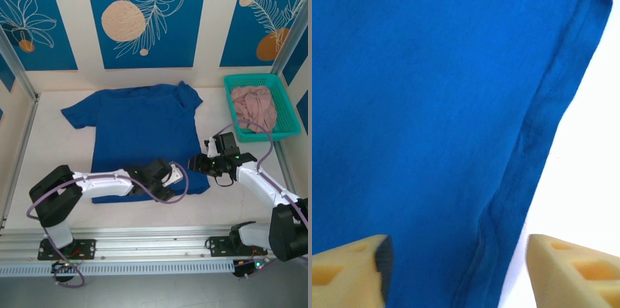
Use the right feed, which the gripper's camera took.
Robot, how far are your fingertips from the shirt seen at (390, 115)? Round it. 7 cm
